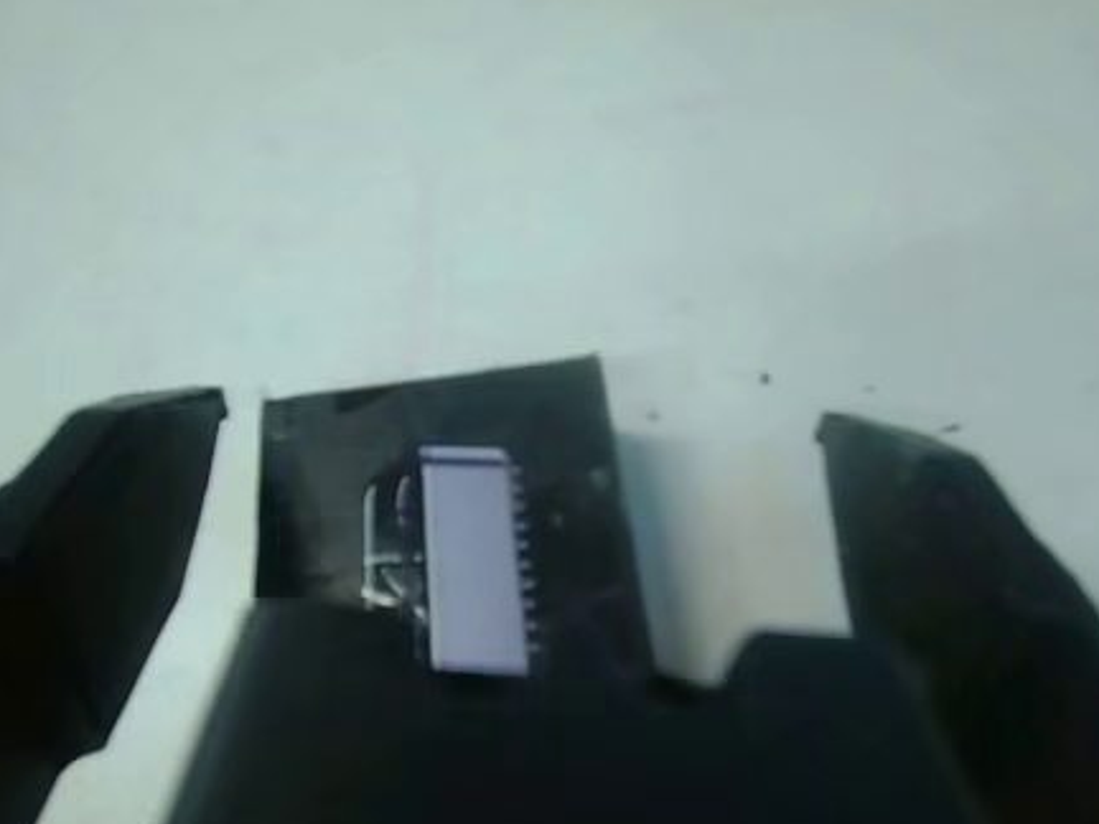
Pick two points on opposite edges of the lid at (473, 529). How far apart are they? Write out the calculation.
Actual size ≈ 5.4 cm
Edge pixels: (261, 558), (625, 510)
Apparent size = √((625 - 261)² + (558 - 510)²) = 367 px
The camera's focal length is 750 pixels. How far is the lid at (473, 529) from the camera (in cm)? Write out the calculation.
Distance = focal length · actual size / apparent size = 750 · 5.4 / 367 = 11.0 cm
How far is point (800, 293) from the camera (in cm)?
14.0
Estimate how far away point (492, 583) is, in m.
0.103
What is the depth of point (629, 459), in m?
0.132
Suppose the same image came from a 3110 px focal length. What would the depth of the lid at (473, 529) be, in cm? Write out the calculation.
Distance = focal length · actual size / apparent size = 3110 · 5.4 / 367 = 45.8 cm
